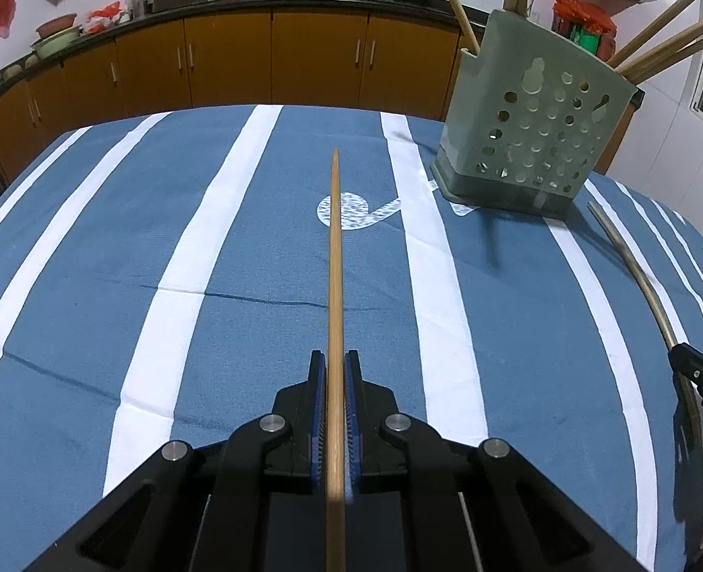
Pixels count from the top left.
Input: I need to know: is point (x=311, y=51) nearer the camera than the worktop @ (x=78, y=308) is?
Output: No
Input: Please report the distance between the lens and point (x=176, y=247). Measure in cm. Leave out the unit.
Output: 16.2
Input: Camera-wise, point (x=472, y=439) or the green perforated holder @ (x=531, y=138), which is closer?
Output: point (x=472, y=439)
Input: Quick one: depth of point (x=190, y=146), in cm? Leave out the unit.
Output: 23.3
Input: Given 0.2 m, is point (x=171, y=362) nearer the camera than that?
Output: Yes
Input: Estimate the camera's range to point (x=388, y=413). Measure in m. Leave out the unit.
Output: 0.085
